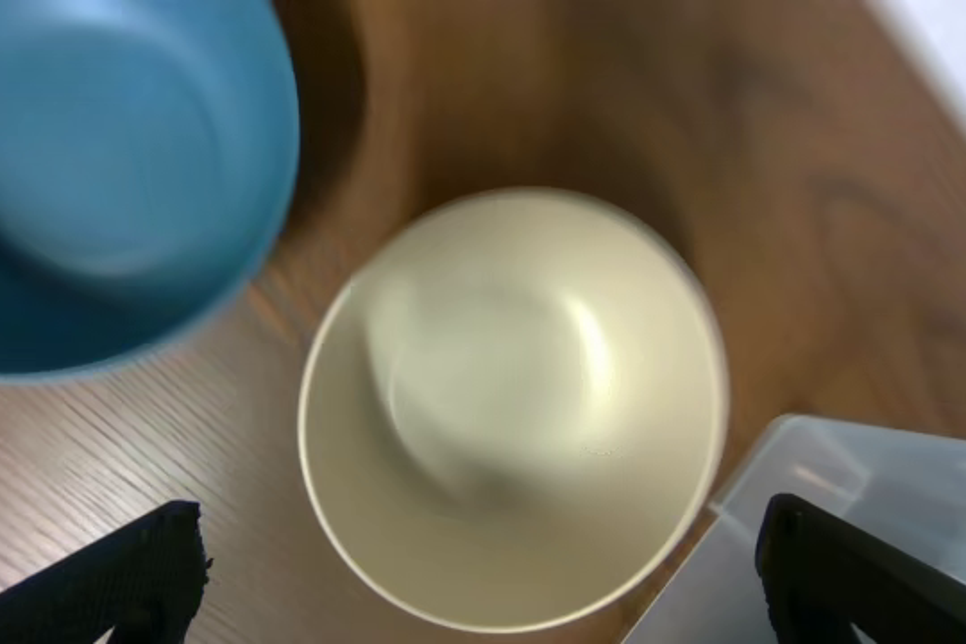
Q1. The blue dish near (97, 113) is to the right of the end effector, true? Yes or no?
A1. No.

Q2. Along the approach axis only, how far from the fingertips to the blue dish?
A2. I'd say 0.169 m.

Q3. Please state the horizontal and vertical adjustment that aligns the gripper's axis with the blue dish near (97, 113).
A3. Go 0.147 m left and 0.047 m up.

